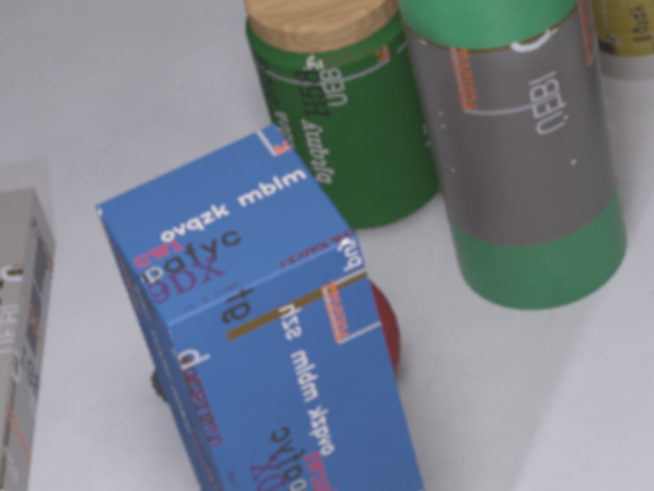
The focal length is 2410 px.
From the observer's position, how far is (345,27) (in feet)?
3.345

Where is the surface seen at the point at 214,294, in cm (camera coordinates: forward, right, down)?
(78.6, -3.7, 1.6)

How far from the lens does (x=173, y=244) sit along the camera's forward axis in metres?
0.807

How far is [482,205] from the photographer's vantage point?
1.009 meters

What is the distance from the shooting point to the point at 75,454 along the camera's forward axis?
1.041 metres

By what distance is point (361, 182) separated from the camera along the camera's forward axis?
1.075 metres

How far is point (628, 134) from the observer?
3.656ft

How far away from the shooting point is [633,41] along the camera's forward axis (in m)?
1.122

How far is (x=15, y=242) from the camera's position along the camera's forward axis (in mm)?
1087

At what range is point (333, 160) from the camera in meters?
1.068
